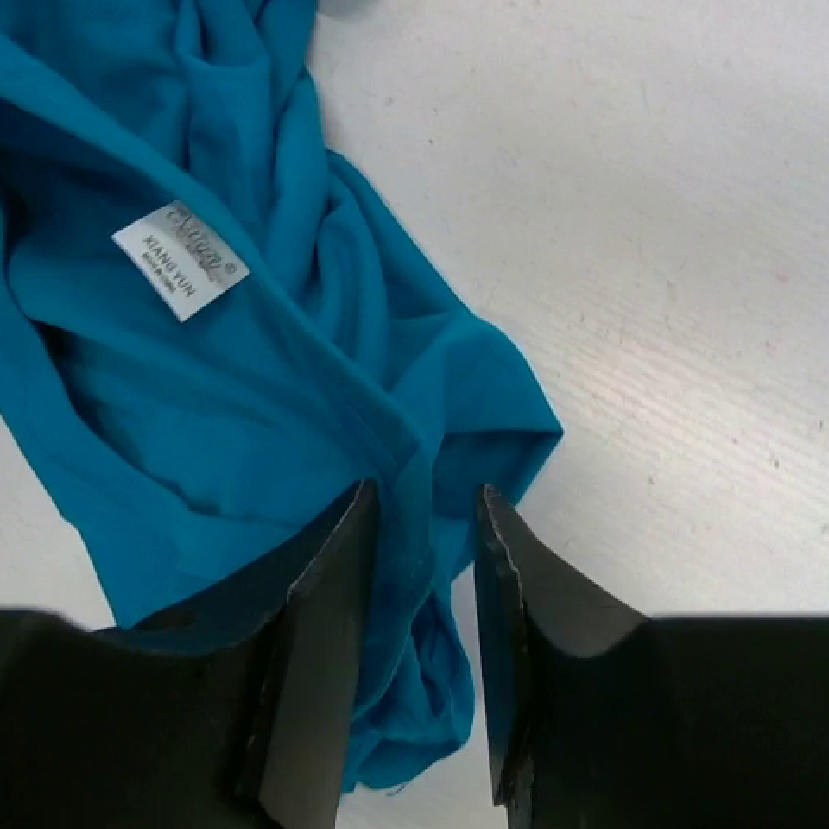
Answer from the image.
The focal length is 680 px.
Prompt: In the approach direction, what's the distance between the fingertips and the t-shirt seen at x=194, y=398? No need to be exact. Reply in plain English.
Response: The gripper's remaining advance to be level with the t-shirt seen at x=194, y=398 is 0.04 m.

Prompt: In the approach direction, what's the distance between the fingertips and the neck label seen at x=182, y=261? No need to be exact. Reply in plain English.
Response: The gripper's remaining advance to be level with the neck label seen at x=182, y=261 is 0.05 m.

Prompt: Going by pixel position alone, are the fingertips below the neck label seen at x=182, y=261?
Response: Yes.

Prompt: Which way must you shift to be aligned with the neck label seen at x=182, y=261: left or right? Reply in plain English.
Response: With the gripper as reference, the neck label seen at x=182, y=261 sits to the left.

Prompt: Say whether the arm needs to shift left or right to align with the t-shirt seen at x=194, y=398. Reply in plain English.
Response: To reach the t-shirt seen at x=194, y=398, the hand has to go left.

